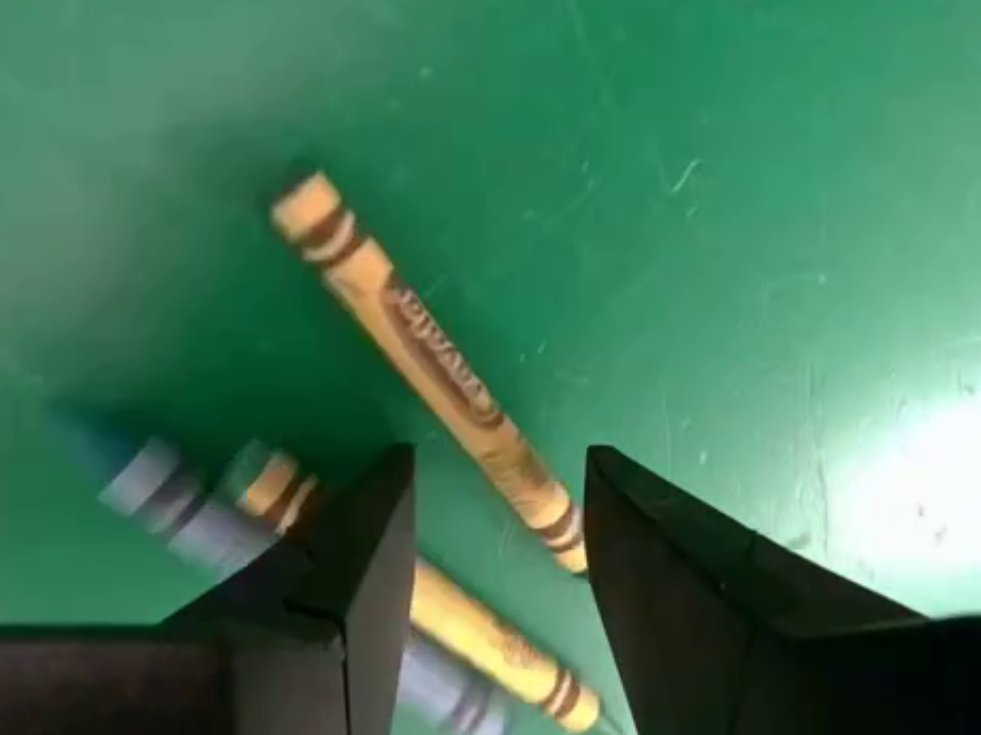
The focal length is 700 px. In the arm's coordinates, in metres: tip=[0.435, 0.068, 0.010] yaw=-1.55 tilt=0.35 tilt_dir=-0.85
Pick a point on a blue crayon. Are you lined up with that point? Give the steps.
Blue crayon: pixel (156, 491)
Spot straight below the gripper: (504, 476)
Offset right in the picture ~ -0.053 m
Offset up in the picture ~ 0.002 m
Picture right, in the arm's axes = (cos(yaw), sin(yaw)) = (cos(-1.55), sin(-1.55)) = (0.021, -1.000)
Picture up, in the arm's axes = (-sin(yaw), cos(yaw)) = (1.000, 0.021)
Move = offset right * picture right + offset up * picture up = -0.053 * (0.021, -1.000) + 0.002 * (1.000, 0.021) = (0.001, 0.053) m
New position = tip + move = (0.435, 0.068) + (0.001, 0.053) = (0.436, 0.121) m
Distance to move = sqrt(0.001**2 + 0.053**2) = 0.053 m
Lined up (within 0.02 m)? 0.053 >= 0.02, so no
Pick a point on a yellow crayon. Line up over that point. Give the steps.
Yellow crayon: pixel (312, 218)
Spot straight below the gripper: (504, 476)
Offset right in the picture ~ -0.031 m
Offset up in the picture ~ 0.040 m
Picture right, in the arm's axes = (cos(yaw), sin(yaw)) = (cos(-1.55), sin(-1.55)) = (0.021, -1.000)
Picture up, in the arm's axes = (-sin(yaw), cos(yaw)) = (1.000, 0.021)
Move = offset right * picture right + offset up * picture up = -0.031 * (0.021, -1.000) + 0.040 * (1.000, 0.021) = (0.039, 0.032) m
New position = tip + move = (0.435, 0.068) + (0.039, 0.032) = (0.474, 0.100) m
Distance to move = sqrt(0.039**2 + 0.032**2) = 0.050 m
Lined up before moving (within 0.02 m)? 0.050 >= 0.02, so no
